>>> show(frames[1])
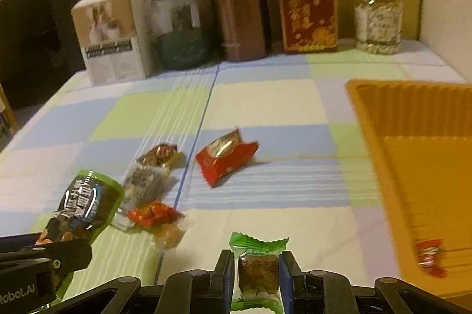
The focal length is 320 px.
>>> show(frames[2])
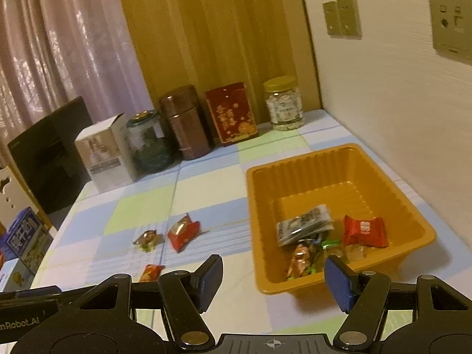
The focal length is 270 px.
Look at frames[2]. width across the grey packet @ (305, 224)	35 mm
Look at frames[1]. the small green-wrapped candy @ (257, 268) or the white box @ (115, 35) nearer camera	the small green-wrapped candy
